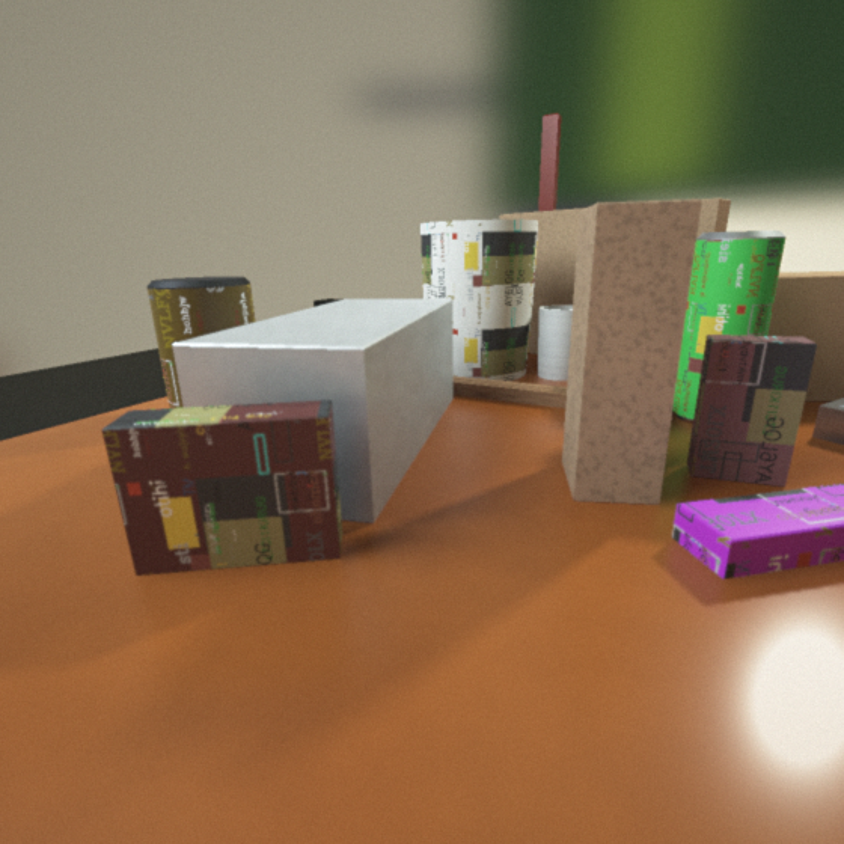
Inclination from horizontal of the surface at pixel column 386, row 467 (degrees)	90
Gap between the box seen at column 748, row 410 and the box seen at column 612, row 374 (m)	0.027
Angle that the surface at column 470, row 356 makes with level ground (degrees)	87
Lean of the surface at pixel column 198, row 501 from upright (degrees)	0
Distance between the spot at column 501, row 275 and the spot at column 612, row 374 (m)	0.254
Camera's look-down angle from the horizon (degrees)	19
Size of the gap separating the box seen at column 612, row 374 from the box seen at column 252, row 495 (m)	0.120
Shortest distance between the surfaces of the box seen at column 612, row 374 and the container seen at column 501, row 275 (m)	0.195
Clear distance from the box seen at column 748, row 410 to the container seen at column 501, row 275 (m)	0.221
